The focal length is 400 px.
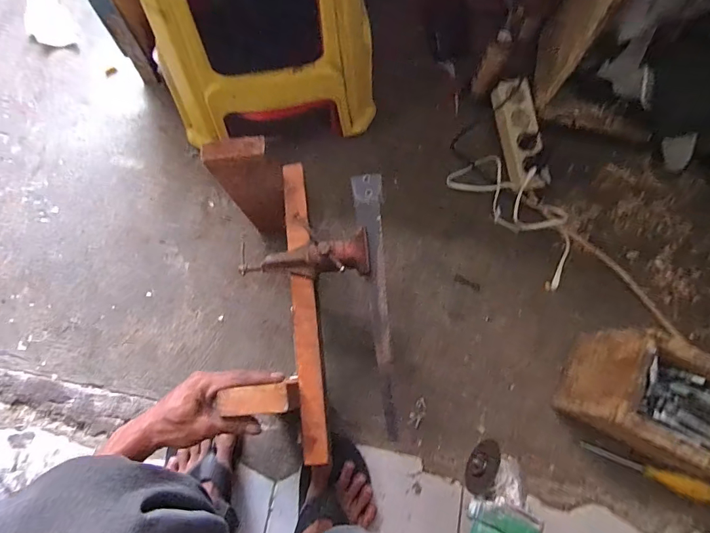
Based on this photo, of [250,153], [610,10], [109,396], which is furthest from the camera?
[109,396]

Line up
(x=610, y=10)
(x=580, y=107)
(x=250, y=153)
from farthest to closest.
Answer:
(x=580, y=107) > (x=610, y=10) > (x=250, y=153)

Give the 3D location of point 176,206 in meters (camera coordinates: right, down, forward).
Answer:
(-0.343, -0.115, 0.750)

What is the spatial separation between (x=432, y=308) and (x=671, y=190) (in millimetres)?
509

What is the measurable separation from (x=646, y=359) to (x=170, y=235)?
78.1 cm

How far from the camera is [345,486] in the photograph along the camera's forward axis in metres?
0.610

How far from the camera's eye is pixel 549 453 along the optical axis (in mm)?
669

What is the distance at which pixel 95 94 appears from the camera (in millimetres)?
805

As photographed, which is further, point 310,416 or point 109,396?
point 109,396

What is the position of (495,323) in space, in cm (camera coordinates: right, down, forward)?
(24.8, 10.2, 71.9)

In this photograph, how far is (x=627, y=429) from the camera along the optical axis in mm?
532

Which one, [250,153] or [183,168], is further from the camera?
[183,168]

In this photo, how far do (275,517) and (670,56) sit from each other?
37.29 inches

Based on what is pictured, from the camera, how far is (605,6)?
0.551 m

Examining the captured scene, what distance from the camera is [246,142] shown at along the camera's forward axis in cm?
48.8

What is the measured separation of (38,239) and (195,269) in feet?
0.977

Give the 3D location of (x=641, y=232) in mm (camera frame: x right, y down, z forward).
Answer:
(526, -62, 755)

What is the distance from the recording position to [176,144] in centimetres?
78.0

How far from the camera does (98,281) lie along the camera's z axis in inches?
27.71

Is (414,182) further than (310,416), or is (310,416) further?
(414,182)

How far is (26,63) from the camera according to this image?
32.51 inches

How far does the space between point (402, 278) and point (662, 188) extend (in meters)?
0.524

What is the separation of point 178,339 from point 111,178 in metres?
0.350
